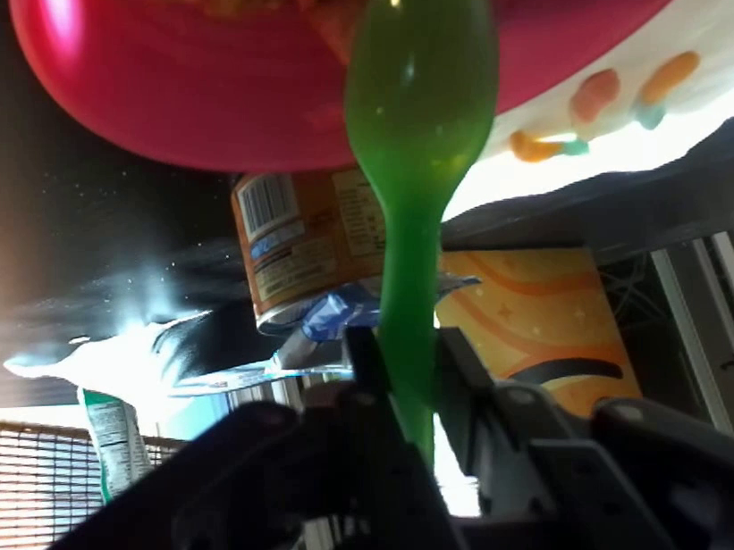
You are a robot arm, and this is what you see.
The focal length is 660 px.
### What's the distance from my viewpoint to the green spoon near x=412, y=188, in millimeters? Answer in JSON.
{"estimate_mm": 149}

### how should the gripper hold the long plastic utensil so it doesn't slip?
firmly by its handle

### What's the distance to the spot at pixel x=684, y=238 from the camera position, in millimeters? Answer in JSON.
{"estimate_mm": 659}

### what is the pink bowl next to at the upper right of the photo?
it's next to a white item decorated with orange and teal shapes.

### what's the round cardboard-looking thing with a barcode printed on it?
an orange-brown can or canister

